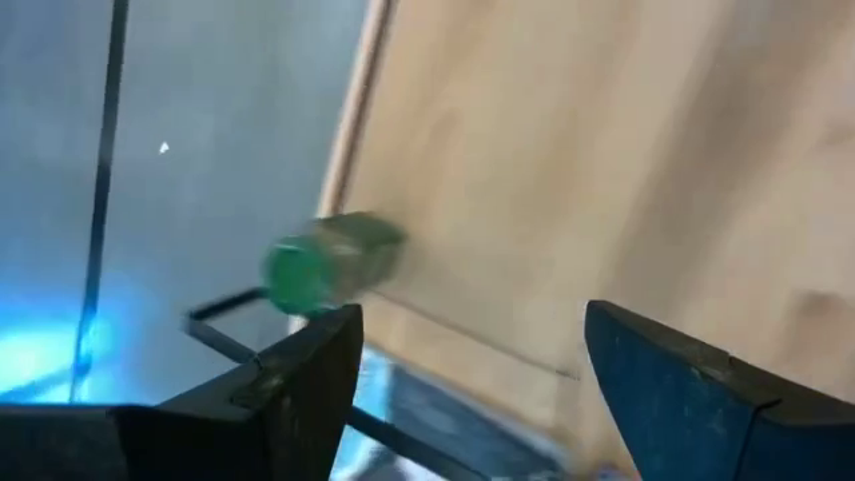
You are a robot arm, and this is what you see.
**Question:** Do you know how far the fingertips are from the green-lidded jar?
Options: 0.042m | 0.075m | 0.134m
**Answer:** 0.134m

